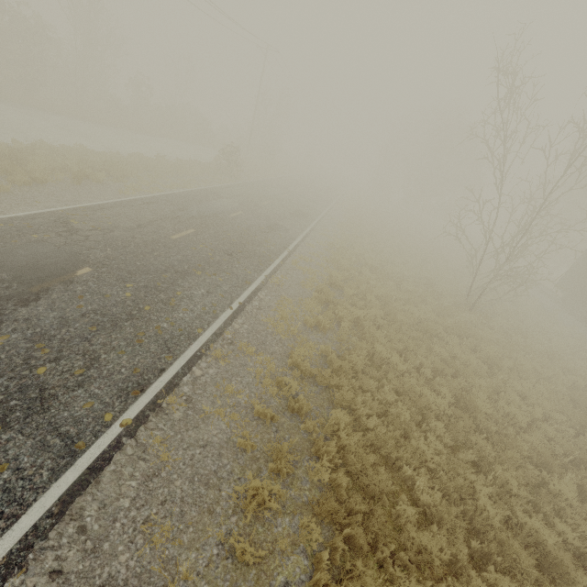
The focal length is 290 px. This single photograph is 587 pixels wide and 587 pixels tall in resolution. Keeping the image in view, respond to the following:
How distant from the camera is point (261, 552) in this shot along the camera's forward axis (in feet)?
12.3

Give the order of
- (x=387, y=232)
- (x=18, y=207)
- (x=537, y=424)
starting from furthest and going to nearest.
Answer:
(x=387, y=232) > (x=18, y=207) > (x=537, y=424)

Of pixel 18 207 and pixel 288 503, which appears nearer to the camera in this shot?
pixel 288 503

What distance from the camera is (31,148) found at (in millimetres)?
14469

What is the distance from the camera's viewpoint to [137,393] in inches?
208

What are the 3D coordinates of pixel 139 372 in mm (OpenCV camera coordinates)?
(-2971, 1534, 5676)

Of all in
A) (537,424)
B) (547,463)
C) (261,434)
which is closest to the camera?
(261,434)

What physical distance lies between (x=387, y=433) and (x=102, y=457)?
17.5 feet

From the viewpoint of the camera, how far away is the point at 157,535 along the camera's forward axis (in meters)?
3.89

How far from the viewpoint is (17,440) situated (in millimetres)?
4070

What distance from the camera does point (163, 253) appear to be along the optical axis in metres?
9.70

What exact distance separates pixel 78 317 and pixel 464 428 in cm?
941

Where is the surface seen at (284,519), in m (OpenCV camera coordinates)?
(-0.14, 3.51, 4.55)

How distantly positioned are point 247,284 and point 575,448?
10.6 meters

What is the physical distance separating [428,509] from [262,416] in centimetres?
361

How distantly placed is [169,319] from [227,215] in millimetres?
9341

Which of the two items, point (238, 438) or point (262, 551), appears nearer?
point (262, 551)

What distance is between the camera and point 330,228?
21656mm

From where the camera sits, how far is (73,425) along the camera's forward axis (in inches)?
177

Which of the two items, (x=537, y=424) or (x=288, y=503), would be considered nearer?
(x=288, y=503)

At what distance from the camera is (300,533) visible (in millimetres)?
4484

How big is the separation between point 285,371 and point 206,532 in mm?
3654
